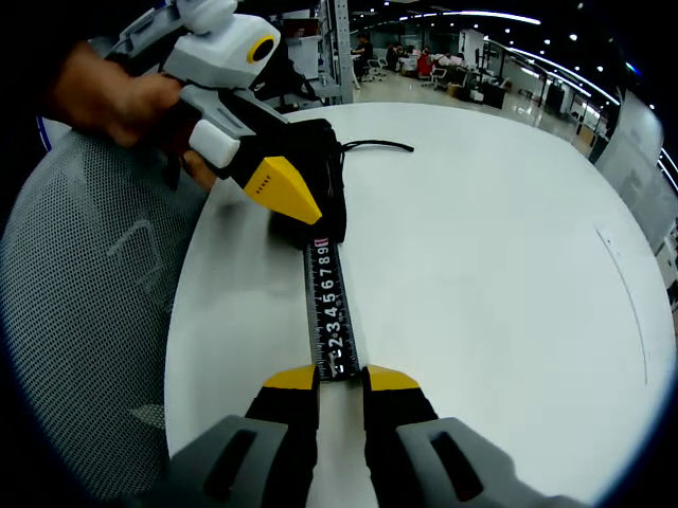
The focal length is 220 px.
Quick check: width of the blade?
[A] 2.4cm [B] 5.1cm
A
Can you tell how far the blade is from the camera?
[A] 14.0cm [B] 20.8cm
A
